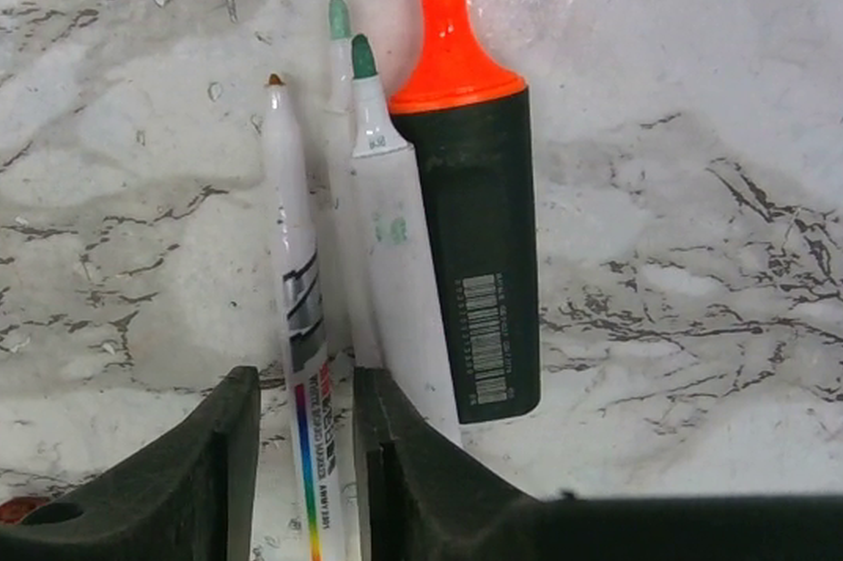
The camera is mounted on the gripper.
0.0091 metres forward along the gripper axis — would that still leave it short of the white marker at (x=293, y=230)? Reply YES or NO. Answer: YES
